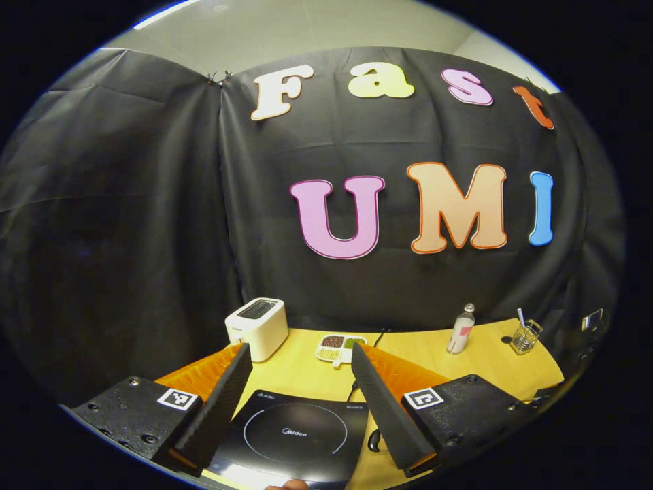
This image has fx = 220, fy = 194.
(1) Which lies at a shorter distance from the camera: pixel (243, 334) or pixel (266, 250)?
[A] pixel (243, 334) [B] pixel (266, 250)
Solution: A
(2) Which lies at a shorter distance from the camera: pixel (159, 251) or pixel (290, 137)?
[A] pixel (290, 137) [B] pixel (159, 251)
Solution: B
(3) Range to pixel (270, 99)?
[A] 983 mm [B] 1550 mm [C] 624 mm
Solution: C
